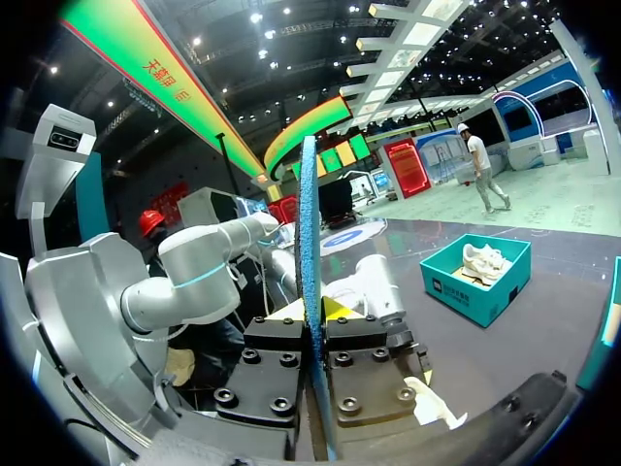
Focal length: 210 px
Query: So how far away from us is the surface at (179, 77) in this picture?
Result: about 3.41 metres
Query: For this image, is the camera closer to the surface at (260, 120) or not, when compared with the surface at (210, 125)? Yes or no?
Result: no
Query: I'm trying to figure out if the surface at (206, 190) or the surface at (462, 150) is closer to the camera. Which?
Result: the surface at (206, 190)
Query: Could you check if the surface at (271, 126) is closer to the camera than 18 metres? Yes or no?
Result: yes
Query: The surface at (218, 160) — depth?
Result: about 7.13 metres
